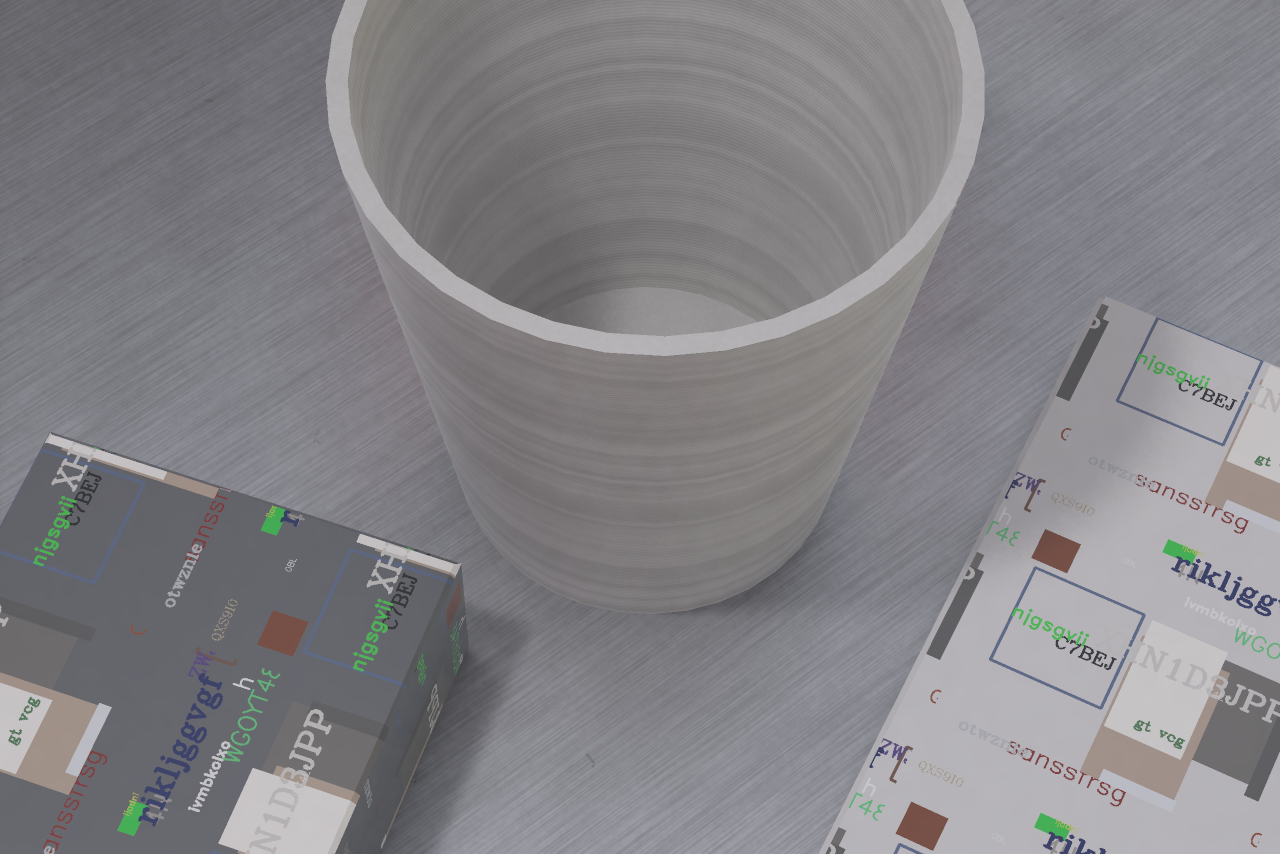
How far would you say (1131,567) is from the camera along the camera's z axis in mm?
465

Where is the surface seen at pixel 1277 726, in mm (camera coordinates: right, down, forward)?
(97, 46, 451)

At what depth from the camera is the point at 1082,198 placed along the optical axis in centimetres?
51.6

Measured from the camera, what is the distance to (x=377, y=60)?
16.43 inches

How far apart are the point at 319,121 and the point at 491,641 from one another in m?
0.11

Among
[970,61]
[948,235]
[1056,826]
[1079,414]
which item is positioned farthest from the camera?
[948,235]

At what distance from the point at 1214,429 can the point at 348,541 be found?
0.14 m

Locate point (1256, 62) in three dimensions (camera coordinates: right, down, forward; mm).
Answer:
(111, -65, 531)

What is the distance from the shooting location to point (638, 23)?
45.3 cm

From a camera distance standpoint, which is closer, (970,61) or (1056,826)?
(970,61)

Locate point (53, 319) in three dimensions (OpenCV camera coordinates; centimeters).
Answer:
(-9.9, -1.8, 50.1)

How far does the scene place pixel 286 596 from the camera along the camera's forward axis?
1.449 feet

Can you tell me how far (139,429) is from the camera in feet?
1.61

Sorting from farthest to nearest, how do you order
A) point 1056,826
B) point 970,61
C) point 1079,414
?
1. point 1079,414
2. point 1056,826
3. point 970,61

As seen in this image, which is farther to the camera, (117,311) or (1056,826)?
(117,311)

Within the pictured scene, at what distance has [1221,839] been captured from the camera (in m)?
0.44

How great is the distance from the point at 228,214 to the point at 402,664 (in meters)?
0.11

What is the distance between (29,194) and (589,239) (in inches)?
3.98

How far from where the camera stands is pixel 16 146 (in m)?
0.52

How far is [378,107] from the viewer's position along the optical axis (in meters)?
0.42

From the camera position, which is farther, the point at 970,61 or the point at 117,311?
the point at 117,311

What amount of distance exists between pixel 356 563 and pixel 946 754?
9.4 cm

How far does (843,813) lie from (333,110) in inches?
5.17
